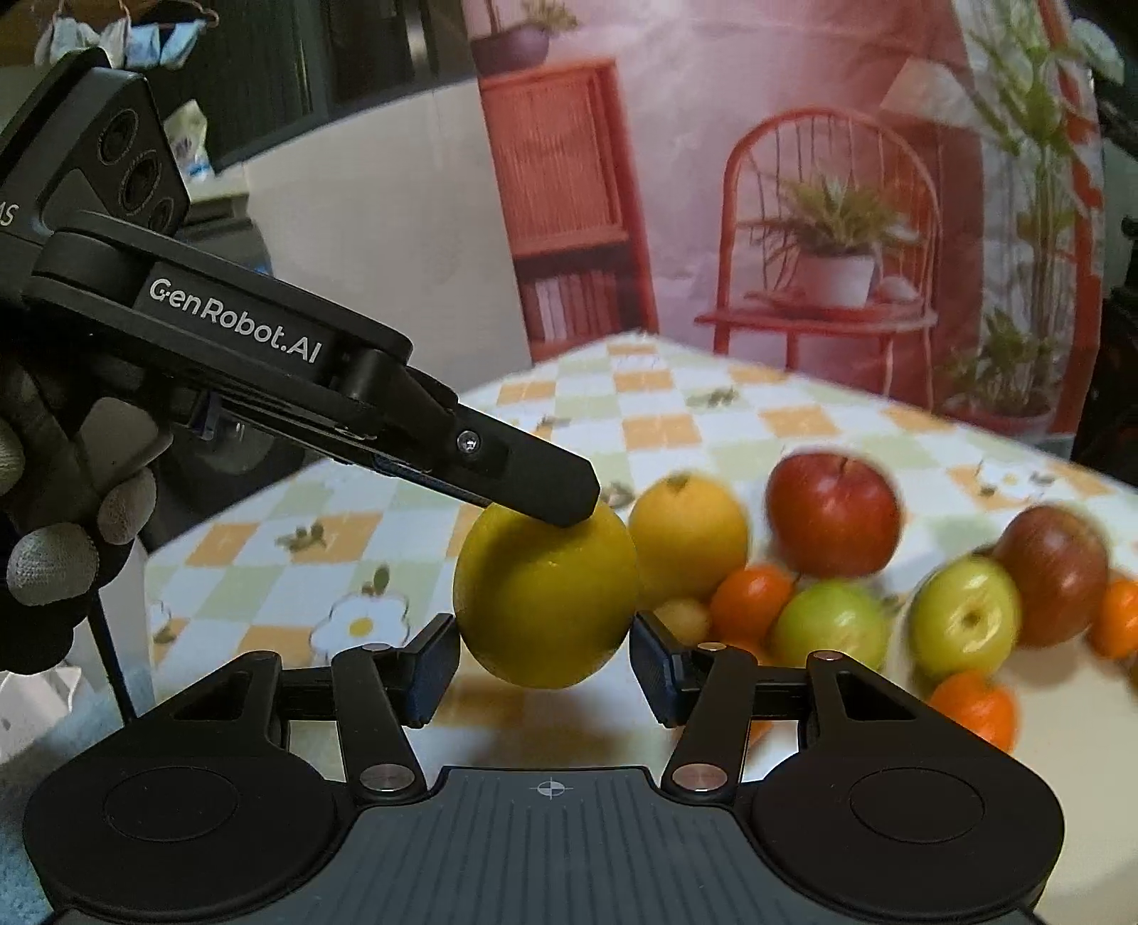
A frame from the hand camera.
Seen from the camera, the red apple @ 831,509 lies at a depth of 199mm.
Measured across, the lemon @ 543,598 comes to 48mm.
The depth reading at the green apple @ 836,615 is 158mm.
